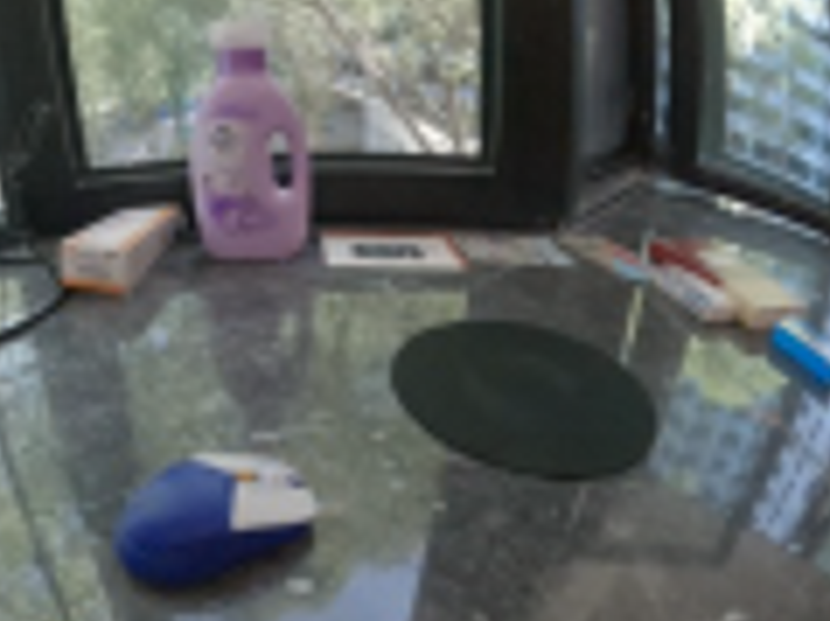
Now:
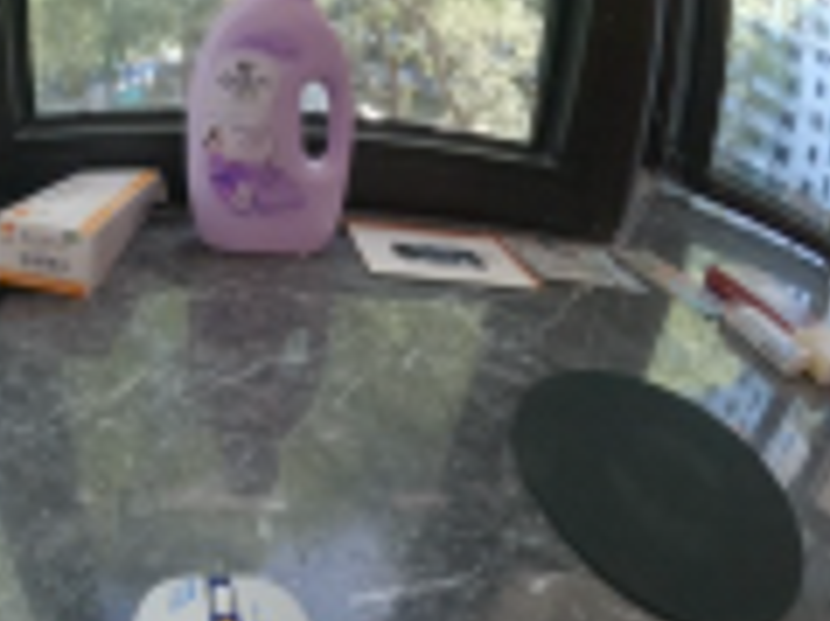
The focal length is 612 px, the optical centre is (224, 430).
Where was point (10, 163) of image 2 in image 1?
[71, 206]
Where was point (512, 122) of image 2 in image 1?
[461, 140]
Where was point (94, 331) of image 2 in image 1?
[131, 318]
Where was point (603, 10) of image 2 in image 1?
[517, 34]
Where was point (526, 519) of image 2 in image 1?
[383, 402]
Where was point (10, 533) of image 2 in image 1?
[65, 413]
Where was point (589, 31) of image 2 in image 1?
[506, 55]
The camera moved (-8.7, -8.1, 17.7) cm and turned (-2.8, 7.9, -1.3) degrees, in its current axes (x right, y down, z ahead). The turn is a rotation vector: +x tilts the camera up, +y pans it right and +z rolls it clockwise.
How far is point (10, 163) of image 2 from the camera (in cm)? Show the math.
Match in image 1: (71, 206)
Lens distortion: too large to triangulate
Depth ~ 51.7 cm
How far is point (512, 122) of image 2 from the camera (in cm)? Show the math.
Match in image 1: (461, 140)
Lens distortion: too large to triangulate
Depth ~ 54.9 cm
